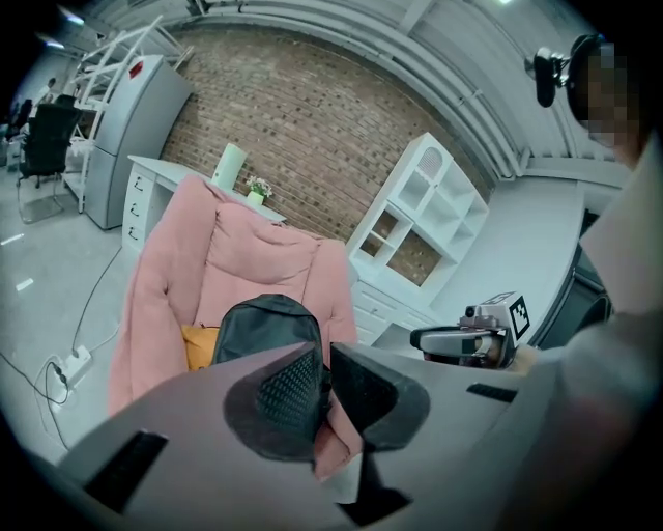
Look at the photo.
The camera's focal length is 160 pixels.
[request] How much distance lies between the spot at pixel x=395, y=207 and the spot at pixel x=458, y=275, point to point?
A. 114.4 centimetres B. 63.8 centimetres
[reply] A
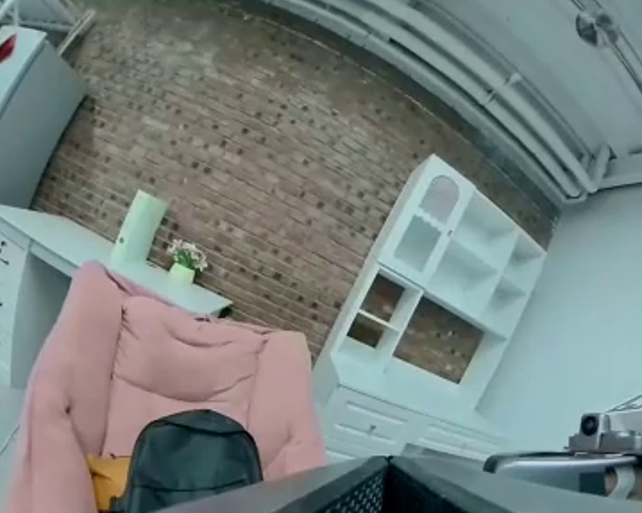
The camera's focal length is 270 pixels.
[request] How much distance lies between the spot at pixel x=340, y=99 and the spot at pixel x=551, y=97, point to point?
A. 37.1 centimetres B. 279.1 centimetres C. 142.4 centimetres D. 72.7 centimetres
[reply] C
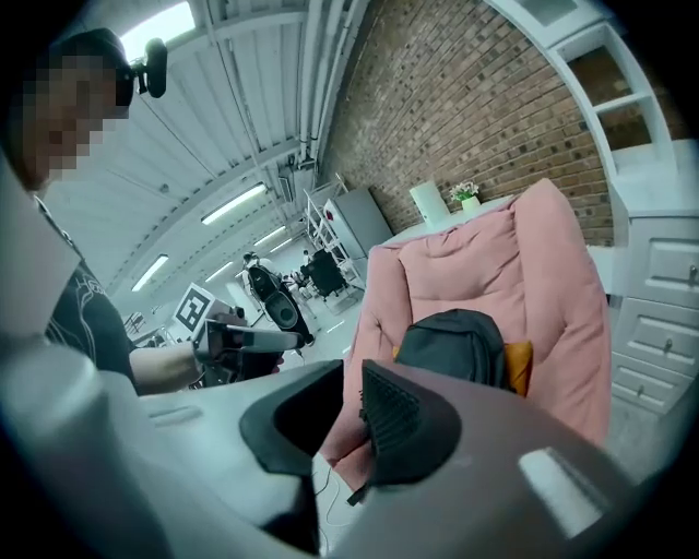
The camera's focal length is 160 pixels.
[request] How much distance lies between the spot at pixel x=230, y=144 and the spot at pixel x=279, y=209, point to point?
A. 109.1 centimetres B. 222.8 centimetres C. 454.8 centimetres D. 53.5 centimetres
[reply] B
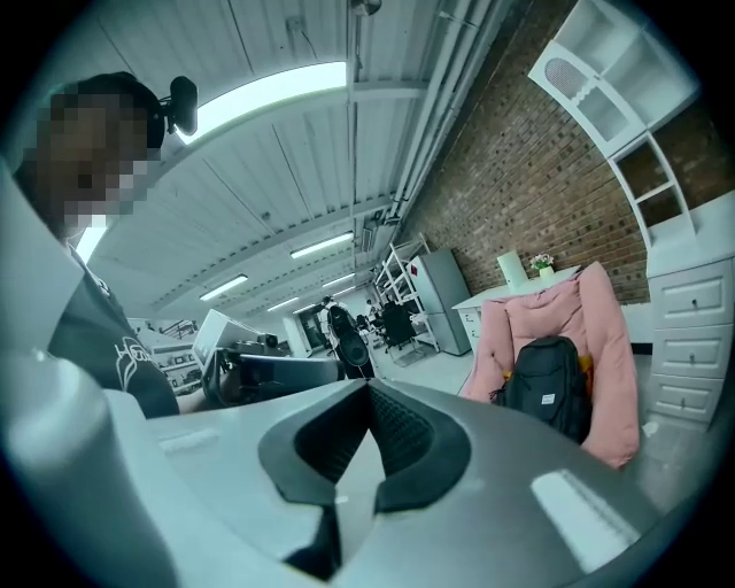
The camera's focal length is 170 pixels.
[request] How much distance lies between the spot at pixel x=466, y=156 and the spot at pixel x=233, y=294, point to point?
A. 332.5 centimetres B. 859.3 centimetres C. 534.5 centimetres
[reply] C
